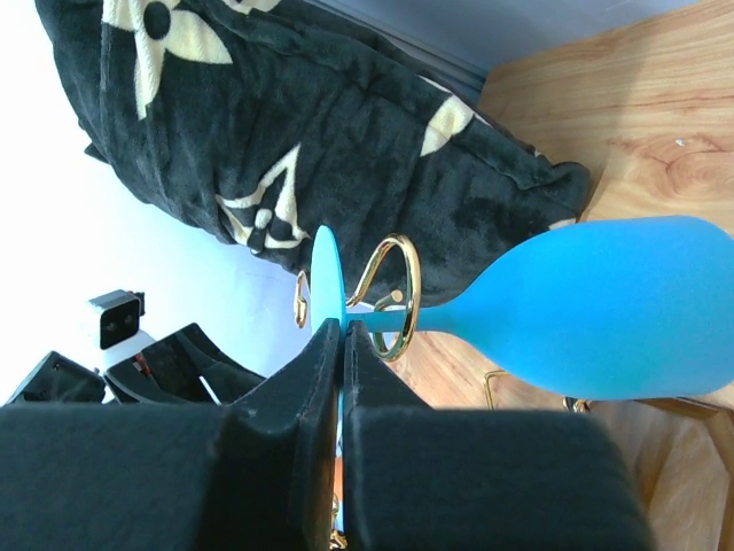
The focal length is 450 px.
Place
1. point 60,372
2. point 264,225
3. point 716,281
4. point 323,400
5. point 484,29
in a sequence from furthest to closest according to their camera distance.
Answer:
1. point 484,29
2. point 264,225
3. point 60,372
4. point 716,281
5. point 323,400

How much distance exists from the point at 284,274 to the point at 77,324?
36.4 centimetres

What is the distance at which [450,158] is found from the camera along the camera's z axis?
457mm

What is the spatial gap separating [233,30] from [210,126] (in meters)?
0.09

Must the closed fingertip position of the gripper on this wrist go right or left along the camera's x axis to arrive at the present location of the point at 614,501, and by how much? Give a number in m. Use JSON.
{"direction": "right", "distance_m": 0.023}

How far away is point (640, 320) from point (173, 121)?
0.43 m

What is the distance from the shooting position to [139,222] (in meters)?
0.74

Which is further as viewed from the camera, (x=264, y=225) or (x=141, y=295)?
(x=264, y=225)

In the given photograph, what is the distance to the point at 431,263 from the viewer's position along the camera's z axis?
497mm

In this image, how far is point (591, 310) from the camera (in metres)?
0.16

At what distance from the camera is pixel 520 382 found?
19.55 inches

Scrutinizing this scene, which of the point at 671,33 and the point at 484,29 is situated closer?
the point at 671,33

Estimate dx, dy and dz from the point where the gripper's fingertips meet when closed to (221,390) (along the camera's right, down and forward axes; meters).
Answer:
(-0.124, 0.089, 0.260)

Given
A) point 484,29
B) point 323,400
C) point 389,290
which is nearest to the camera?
point 323,400

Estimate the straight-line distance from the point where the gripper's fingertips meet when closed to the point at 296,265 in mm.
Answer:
415

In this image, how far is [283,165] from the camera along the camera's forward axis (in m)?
0.46

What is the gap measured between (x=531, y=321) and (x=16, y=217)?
814 millimetres

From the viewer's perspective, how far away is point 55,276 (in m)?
0.73

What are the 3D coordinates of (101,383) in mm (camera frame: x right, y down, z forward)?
(-252, 107, 426)

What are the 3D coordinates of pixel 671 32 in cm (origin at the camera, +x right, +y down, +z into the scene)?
(29.6, -23.0, 42.4)

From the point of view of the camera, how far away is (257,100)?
43.2 cm

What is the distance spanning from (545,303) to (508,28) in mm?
567

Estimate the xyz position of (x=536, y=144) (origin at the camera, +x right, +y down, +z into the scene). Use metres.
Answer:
(0.225, -0.168, 0.581)

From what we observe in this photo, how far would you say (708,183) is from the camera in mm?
354

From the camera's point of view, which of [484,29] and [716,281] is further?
[484,29]

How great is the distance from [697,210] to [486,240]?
181 mm

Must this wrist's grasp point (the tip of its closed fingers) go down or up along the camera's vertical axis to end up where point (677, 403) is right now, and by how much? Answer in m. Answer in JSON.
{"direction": "down", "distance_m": 0.077}
